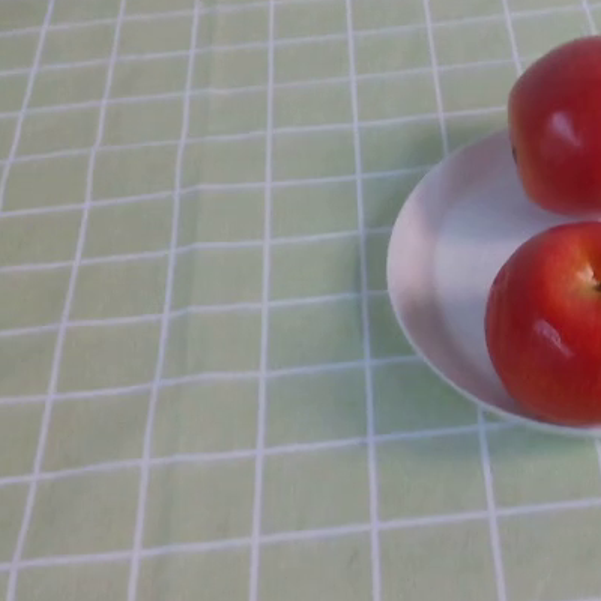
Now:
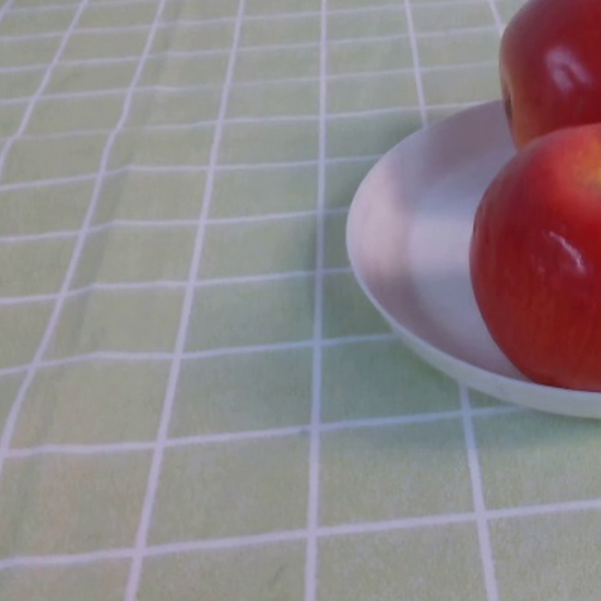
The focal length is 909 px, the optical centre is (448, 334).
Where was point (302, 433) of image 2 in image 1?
[362, 443]
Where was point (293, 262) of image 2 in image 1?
[343, 283]
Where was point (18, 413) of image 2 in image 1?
[151, 426]
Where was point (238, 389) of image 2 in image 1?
[311, 405]
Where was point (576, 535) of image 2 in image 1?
[558, 529]
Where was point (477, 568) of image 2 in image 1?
[489, 554]
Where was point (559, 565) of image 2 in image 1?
[546, 552]
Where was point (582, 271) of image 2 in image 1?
[567, 358]
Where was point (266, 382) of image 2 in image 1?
[331, 399]
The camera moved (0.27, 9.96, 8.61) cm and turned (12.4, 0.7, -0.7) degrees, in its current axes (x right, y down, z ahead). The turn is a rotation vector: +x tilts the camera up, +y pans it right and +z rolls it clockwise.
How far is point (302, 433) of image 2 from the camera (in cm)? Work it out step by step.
Match in image 1: (362, 443)
Lens distortion: small
With the camera's turn undone = (362, 443) rotated by (-12.4, -0.7, 0.7) degrees = (343, 650)
Disparity in y = 650 - 433 = 217 px
Pixels from centre = 650 - 334 = 316 px
Depth = (focal length × move down - pixels from centre × move ahead) / disparity = (909 × 9.96 - 316 × 8.61) / 217 = (9053.64 - 2720.76) / 217 = 6332.88 / 217 = 29.2 cm
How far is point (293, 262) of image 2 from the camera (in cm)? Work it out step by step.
Match in image 1: (343, 283)
Lens distortion: small
With the camera's turn undone = (343, 283) rotated by (-12.4, -0.7, 0.7) degrees = (330, 480)
Disparity in y = 480 - 262 = 218 px
Pixels from centre = 480 - 334 = 146 px
Depth = (focal length × move down - pixels from centre × move ahead) / disparity = (909 × 9.96 - 146 × 8.61) / 218 = (9053.64 - 1257.06) / 218 = 7796.58 / 218 = 35.8 cm
